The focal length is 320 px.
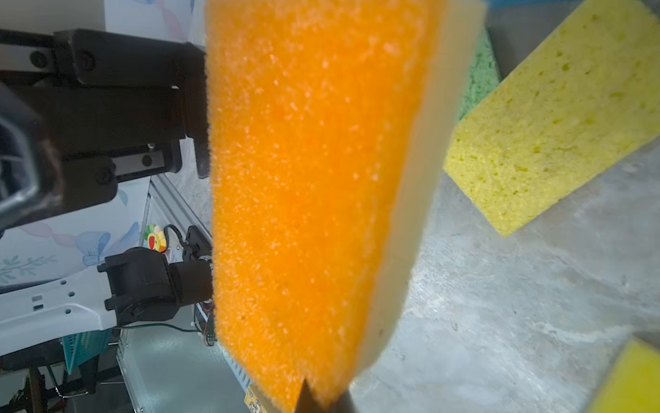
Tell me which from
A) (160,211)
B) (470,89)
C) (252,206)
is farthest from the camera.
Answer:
(160,211)

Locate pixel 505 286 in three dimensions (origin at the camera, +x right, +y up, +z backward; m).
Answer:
(0.127, -0.055, -0.231)

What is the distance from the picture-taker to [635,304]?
0.186 metres

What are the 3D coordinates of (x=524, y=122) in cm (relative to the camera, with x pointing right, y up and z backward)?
(11.9, 4.8, -19.6)

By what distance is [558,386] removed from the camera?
8.28 inches

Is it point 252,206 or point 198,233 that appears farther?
point 198,233

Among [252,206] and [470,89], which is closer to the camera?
[252,206]

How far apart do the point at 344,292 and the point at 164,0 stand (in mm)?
658

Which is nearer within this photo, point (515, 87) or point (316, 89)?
point (316, 89)

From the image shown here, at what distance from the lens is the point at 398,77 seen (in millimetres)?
58

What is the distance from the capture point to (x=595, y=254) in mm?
198

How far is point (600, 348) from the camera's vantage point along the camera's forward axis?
0.644ft

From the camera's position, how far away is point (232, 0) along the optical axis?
0.079m

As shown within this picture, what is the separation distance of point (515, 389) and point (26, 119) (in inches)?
11.49

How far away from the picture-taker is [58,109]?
130 millimetres

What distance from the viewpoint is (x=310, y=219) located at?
0.077m

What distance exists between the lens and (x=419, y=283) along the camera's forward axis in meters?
0.275

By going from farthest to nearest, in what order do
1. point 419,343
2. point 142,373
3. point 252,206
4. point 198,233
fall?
1. point 142,373
2. point 198,233
3. point 419,343
4. point 252,206

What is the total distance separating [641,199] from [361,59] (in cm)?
21.3

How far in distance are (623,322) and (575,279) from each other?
0.101 feet

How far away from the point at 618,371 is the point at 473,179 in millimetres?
130

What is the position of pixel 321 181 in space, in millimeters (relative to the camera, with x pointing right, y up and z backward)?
(-2, 5, -73)

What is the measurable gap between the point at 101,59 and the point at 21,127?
0.089 metres
